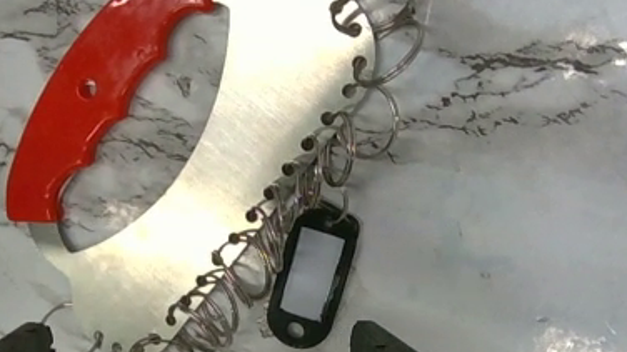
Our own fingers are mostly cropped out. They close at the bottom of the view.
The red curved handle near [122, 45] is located 11.3 centimeters from the end effector's fingertips.
